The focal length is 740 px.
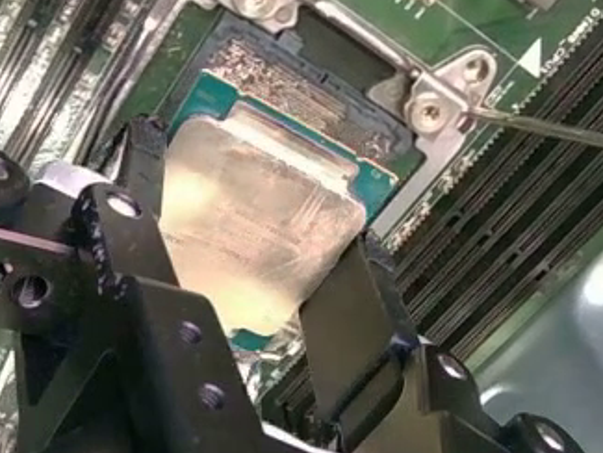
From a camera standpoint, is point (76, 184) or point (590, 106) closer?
point (76, 184)

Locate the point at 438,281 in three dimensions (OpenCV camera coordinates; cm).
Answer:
(3.4, 1.4, 19.4)

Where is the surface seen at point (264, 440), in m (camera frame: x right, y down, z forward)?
(-0.004, 0.022, 0.076)

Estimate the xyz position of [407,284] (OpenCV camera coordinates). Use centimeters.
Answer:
(2.7, 1.5, 19.3)

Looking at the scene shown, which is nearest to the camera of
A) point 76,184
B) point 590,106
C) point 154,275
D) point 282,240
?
point 154,275

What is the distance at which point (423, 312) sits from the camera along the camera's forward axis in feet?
0.653

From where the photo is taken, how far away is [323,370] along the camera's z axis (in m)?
0.140

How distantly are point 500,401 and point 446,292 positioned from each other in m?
0.035

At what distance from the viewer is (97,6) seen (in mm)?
145

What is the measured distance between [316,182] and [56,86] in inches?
2.30

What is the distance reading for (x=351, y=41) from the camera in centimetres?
15.9

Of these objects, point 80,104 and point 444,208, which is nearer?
point 80,104

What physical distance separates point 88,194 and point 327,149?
54mm

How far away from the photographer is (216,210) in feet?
0.470

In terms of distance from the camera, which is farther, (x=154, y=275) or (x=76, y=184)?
(x=76, y=184)

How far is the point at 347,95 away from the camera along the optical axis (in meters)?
0.162

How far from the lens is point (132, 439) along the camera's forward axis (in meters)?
0.074

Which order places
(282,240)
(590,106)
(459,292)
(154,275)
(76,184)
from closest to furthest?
(154,275) → (76,184) → (282,240) → (590,106) → (459,292)

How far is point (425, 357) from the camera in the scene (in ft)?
0.405

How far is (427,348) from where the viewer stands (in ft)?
0.416

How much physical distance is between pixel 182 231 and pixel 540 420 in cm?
7.2

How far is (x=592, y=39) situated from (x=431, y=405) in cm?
9.9

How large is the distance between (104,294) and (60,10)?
7.6 centimetres
